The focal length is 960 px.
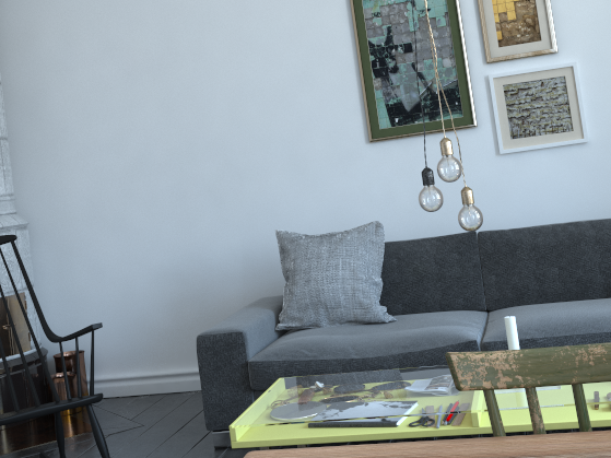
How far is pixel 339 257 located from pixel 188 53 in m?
1.54

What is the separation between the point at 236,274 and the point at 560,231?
5.70 feet

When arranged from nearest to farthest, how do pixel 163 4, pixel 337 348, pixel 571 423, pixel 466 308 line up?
pixel 571 423, pixel 337 348, pixel 466 308, pixel 163 4

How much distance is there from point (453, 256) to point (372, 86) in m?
1.02

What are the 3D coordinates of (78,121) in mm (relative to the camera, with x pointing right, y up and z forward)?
(-1298, 609, 5415)

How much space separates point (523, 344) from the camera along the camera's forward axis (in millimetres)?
3818

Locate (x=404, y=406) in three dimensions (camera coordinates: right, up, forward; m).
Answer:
(1.06, -1.88, 10.68)

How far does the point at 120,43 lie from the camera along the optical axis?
5322mm

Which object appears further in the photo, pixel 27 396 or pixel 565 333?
pixel 27 396

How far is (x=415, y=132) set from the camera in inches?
196

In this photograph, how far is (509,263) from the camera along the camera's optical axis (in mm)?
4560

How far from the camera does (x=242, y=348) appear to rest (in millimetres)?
4091

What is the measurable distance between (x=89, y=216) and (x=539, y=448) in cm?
447

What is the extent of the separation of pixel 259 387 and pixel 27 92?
8.06ft

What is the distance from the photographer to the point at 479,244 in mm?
4635

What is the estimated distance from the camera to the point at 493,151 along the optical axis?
494 centimetres

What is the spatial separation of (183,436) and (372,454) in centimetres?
325

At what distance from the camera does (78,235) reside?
547 cm

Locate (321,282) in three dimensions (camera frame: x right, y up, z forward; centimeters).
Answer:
(7, -24, 446)

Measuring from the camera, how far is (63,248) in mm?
5496

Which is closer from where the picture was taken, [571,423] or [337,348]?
[571,423]

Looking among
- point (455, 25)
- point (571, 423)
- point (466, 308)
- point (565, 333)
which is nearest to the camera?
point (571, 423)

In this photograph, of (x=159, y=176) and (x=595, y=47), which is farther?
(x=159, y=176)
